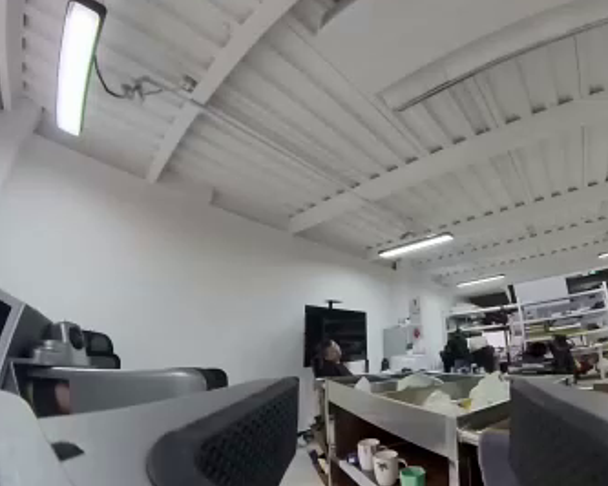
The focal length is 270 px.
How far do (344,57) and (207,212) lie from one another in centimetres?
270.8

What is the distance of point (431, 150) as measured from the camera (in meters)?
2.357

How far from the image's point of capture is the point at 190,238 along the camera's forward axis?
3390mm

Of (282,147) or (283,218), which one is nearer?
(282,147)

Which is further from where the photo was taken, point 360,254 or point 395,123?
point 360,254

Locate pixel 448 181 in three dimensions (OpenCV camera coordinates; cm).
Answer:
(160.0, -71.5, 278.0)

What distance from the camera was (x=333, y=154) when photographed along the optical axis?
2.627m

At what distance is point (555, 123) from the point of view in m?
1.480

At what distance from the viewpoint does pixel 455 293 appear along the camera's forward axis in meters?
4.781

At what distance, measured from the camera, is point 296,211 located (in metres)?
3.913

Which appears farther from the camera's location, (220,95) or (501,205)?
(501,205)

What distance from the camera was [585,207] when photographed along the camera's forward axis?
2.631 meters

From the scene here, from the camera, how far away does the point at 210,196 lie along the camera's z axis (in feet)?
11.813

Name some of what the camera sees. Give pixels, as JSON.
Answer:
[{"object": "cloth", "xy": [493, 479]}]

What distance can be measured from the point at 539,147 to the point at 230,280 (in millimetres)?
3830

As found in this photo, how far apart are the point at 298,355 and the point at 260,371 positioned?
610mm

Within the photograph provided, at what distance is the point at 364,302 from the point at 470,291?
209.6 centimetres

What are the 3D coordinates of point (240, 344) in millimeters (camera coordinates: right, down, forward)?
(-820, 1223, 3432)
